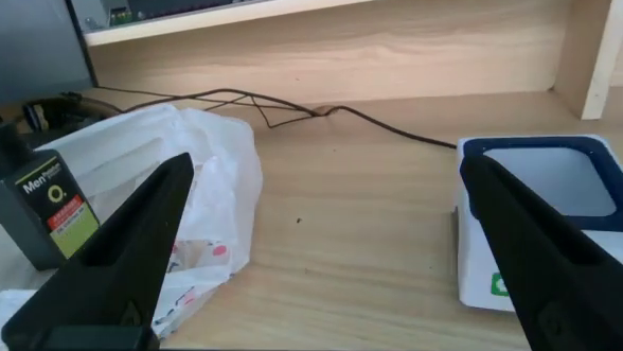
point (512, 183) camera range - 10.1 cm
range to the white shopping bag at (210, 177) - 28.3 cm
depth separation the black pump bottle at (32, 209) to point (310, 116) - 24.9 cm
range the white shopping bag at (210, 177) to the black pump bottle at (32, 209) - 14.7 cm
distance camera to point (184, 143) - 35.2 cm
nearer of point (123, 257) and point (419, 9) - point (123, 257)
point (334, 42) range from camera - 52.1 cm
